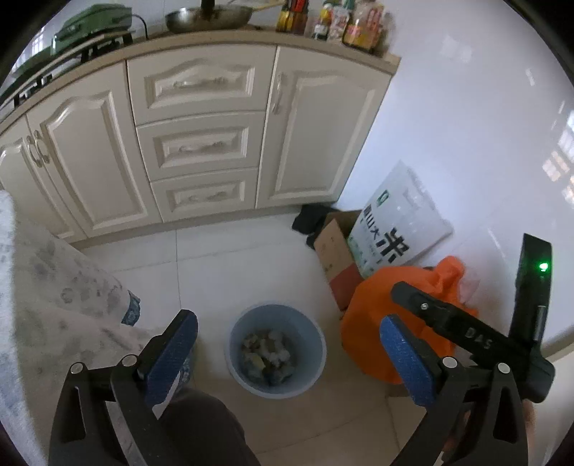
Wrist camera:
In the real scene, the spot at pixel <462, 239> and the spot at pixel <94, 223> are separated by 1.229 m, point to point.
The extra depth of the spot at pixel <396, 431> over the spot at pixel <285, 69> is 0.158 m.
Relative to the camera, the spot at pixel <373, 227> sits at a depth of 0.669 m.
The spot at pixel <418, 391> lies at roughly 0.068 m from the camera.
The distance between the camera and the spot at pixel <421, 257> comes out to 0.579 m.
Of the spot at pixel <462, 239> and the spot at pixel <94, 223>, the lower depth value goes to the spot at pixel <462, 239>.
The real-world distance between the spot at pixel <285, 69> and the spot at pixel <396, 431> is approximately 1.267 m.
Going straight from the spot at pixel <421, 257> to the spot at pixel <418, 391> covers 0.620 m.
